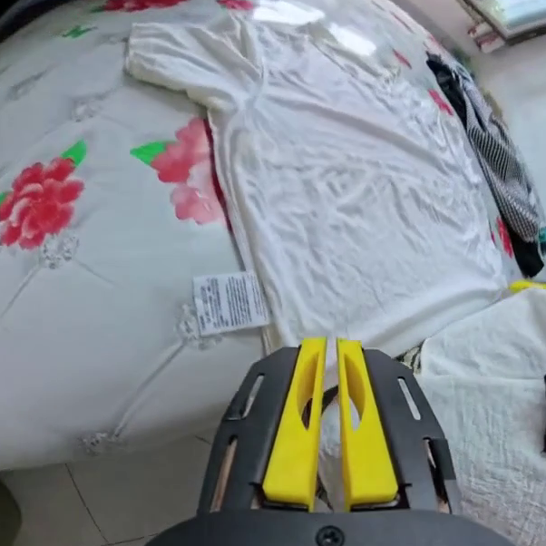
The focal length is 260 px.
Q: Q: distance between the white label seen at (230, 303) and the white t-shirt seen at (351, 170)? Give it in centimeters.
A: I get 20.9 cm.
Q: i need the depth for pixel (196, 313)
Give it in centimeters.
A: Roughly 17.3 cm from the viewpoint.
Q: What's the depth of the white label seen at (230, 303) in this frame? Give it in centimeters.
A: It's roughly 18.3 cm from the lens.
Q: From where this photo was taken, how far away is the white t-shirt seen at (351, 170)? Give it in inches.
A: It's roughly 11.2 in from the lens.
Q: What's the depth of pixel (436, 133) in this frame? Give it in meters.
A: I'd say 0.439 m.
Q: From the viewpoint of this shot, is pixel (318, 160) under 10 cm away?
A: no
